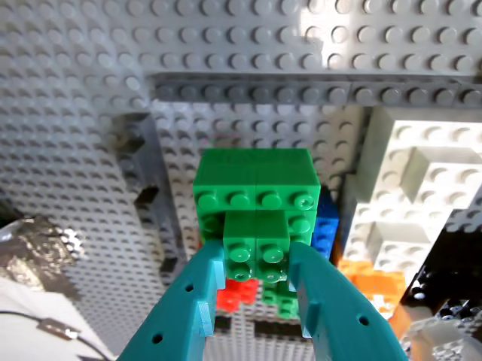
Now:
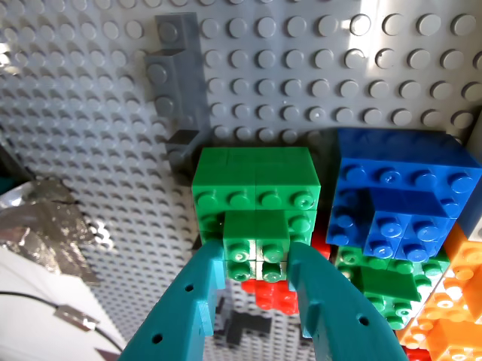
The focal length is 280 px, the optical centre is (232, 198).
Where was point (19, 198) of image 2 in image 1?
[9, 234]
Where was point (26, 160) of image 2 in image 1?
[15, 202]
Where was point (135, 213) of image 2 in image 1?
[112, 241]
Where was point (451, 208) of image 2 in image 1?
[324, 243]
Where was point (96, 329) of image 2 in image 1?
[77, 337]
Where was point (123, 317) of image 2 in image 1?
[104, 325]
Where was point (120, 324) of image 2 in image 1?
[100, 331]
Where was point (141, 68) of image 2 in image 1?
[114, 143]
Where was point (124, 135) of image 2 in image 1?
[102, 186]
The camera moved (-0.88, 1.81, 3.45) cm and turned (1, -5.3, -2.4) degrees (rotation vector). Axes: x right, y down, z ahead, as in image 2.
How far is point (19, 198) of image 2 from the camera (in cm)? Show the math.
In image 1: (9, 234)
Lens distortion: small
Corrected for the turn = (9, 234) rotated by (-1, 5.3, 2.4) degrees = (47, 228)
Parallax in y = 228 − 198 = 30 px
Pixels from centre = 228 − 198 = 30 px
Depth = (focal length × move down − pixels from centre × move ahead) ÷ parallax = (280 × 1.81 − 30 × 3.45) ÷ 30 = (506.8 − 103.5) ÷ 30 = 403.3 ÷ 30 = 13.4 cm
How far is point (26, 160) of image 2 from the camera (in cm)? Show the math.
In image 1: (15, 202)
Lens distortion: small
Corrected for the turn = (15, 202) rotated by (-1, 5.3, 2.4) degrees = (54, 198)
Parallax in y = 198 − 160 = 38 px
Pixels from centre = 198 − 198 = 0 px
Depth = (focal length × move down − pixels from centre × move ahead) ÷ parallax = (280 × 1.81 − 0 × 3.45) ÷ 38 = (506.8 − 0) ÷ 38 = 506.8 ÷ 38 = 13.3 cm
